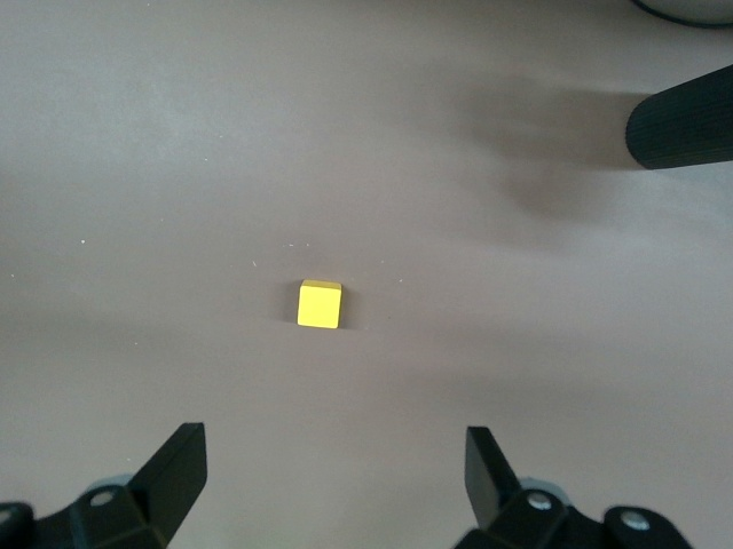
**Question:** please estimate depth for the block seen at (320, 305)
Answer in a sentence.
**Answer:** Its depth is about 52 cm.

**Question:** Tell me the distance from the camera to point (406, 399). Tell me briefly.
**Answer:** Close to 62 cm.

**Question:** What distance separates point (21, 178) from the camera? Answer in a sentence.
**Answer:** It's roughly 55 cm from the lens.

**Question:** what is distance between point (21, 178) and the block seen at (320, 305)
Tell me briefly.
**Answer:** 41 cm or so.

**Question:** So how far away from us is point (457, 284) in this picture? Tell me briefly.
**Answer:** Approximately 59 cm.

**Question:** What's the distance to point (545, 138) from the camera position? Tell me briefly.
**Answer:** Close to 57 cm.

